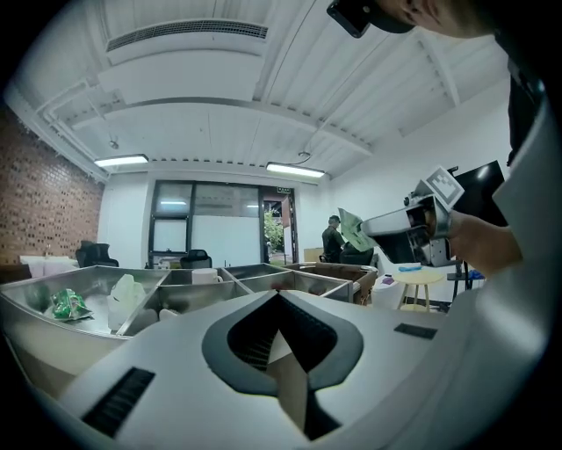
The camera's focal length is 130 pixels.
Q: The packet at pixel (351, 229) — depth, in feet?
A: 0.7 ft.
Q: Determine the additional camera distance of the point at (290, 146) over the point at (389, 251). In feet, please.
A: 7.3 ft.
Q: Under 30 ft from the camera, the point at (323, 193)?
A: Yes.
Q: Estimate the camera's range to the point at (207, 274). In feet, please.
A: 1.2 ft.
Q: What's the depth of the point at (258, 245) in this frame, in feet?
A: 10.4 ft.
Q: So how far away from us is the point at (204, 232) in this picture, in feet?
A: 9.0 ft.
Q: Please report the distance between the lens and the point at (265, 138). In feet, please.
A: 7.0 ft.
